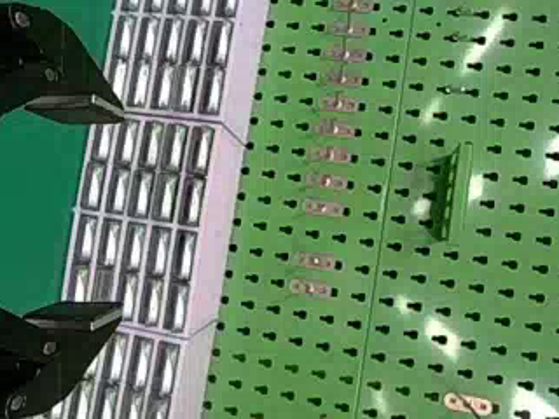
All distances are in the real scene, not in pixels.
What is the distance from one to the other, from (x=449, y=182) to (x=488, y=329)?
262 millimetres

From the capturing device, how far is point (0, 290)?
1.619 ft

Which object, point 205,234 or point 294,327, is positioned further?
point 294,327

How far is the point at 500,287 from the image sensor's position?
639 millimetres

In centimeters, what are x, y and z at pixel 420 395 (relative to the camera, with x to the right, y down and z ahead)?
(24.5, 32.4, 64.5)

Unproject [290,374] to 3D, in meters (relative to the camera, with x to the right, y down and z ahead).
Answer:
(0.021, 0.300, 0.680)

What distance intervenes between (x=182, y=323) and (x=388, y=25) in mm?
644

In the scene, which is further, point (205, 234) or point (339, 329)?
point (339, 329)

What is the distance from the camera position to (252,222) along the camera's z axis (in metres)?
0.716

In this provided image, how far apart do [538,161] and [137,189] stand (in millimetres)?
679

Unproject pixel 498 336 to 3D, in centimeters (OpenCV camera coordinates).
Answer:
(37.6, 21.8, 63.3)

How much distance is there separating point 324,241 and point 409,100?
305mm

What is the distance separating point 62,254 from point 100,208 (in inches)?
3.72

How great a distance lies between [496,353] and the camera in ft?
2.089

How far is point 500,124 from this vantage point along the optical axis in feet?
2.206

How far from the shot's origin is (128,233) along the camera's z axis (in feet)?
1.930

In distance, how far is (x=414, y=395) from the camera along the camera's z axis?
64.6cm

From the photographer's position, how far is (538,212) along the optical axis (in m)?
0.640

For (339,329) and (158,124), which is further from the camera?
(339,329)

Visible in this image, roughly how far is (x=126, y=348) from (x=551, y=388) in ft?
2.306

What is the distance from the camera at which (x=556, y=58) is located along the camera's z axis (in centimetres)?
65.7
